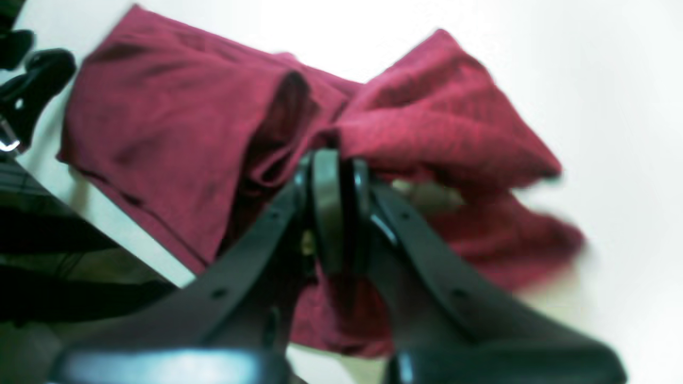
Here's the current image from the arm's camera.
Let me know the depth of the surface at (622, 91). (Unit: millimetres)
about 148 millimetres
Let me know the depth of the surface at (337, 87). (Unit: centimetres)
about 19.4 centimetres
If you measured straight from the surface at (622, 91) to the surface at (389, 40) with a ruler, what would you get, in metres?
about 0.129 metres
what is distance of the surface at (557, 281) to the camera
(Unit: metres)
about 0.143 metres
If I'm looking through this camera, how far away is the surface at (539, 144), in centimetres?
about 15.5 centimetres
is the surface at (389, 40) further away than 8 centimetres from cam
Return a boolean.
true
